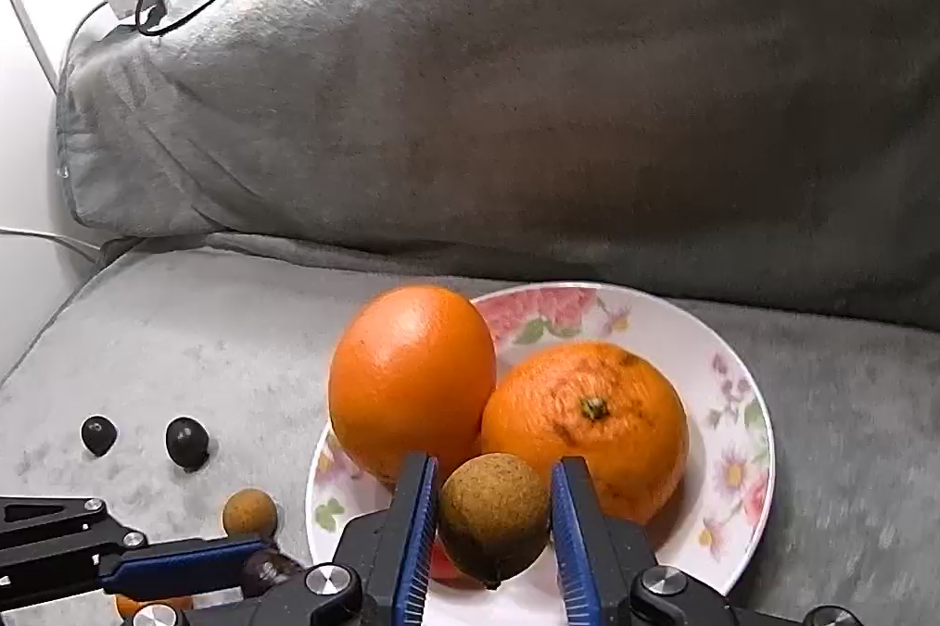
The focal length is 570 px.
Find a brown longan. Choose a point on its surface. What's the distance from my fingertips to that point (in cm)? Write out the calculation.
Where the fingertips would meet: at (492, 485), depth ~ 12.9 cm
Brown longan: at (491, 526), depth ~ 11.9 cm
Ahead = object depth - fingertip depth = 11.9 - 12.9 = -1.0 cm
Right of the fingertips ~ 0.0 cm
Down from the fingertips ~ 0.7 cm
Total distance = sqrt(ahead**2 + right**2 + down**2) = sqrt((-1.0)**2 + 0.0**2 + 0.7**2) = 1.2 cm
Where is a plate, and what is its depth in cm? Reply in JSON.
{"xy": [752, 410], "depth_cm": 19.5}
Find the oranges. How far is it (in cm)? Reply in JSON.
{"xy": [584, 428], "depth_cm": 17.5}
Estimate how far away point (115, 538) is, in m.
0.149
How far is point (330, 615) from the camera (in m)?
0.073
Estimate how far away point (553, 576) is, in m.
0.197
